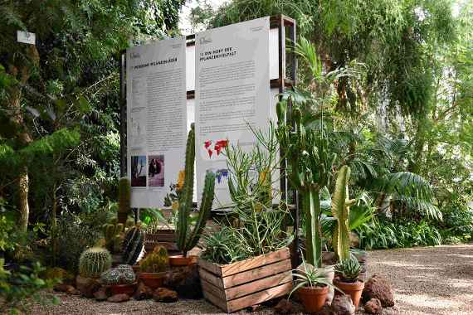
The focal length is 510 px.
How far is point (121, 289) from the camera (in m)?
4.074
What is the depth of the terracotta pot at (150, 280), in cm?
422.7
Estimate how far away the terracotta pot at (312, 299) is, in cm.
351.5
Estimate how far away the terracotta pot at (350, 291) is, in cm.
368.2
